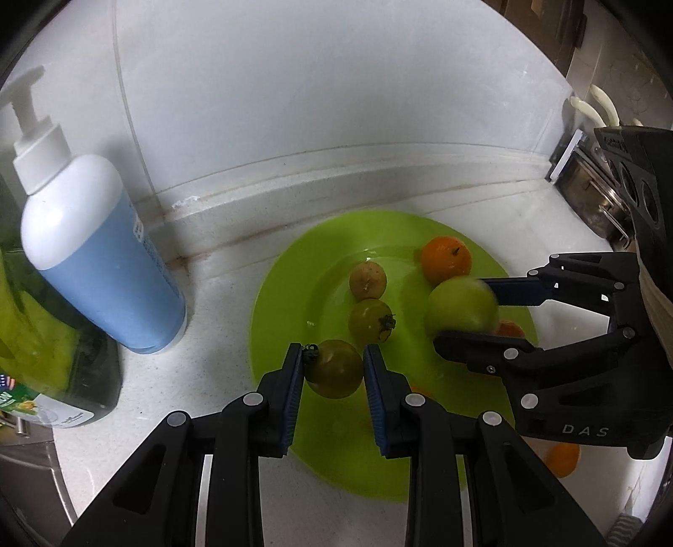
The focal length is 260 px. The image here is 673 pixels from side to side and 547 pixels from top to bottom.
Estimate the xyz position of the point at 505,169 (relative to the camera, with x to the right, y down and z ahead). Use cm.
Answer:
(27.6, -18.8, 31.7)

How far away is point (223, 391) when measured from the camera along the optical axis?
0.474 ft

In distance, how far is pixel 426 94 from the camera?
0.589 feet

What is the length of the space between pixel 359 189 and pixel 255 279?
0.414ft

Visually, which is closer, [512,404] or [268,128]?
[512,404]

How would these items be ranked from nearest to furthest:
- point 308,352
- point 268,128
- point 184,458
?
point 184,458
point 308,352
point 268,128

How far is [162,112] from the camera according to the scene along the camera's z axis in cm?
10.6

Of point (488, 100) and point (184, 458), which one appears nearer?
point (184, 458)

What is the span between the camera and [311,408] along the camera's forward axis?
133 millimetres

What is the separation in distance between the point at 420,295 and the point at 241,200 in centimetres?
15.7

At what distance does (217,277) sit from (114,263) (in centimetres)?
10.9

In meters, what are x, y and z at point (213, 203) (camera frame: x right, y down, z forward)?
(-0.092, -0.063, 0.174)

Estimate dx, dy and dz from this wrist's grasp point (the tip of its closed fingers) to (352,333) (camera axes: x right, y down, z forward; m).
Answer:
(0.012, -0.006, 0.026)

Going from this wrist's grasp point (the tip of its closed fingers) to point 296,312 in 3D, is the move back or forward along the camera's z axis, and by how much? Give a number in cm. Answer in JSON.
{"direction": "forward", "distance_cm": 3.4}

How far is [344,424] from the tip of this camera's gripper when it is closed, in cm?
4.4

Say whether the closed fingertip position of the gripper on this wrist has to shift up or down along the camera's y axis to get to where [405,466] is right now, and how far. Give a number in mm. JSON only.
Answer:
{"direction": "down", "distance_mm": 68}

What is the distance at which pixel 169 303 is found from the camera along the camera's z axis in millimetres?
132

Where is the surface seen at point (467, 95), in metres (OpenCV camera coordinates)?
(0.142, -0.203, 0.192)

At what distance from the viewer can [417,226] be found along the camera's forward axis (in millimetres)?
217

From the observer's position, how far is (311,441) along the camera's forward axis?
0.119 m

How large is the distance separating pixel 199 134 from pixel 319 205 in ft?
0.401

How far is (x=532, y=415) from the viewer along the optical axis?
6.2cm

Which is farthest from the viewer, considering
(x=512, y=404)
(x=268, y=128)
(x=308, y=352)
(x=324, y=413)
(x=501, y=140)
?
(x=501, y=140)

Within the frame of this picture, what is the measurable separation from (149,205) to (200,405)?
0.485ft

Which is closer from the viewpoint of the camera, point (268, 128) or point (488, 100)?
point (268, 128)

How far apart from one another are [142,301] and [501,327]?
21.6cm

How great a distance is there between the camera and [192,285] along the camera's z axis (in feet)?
0.602
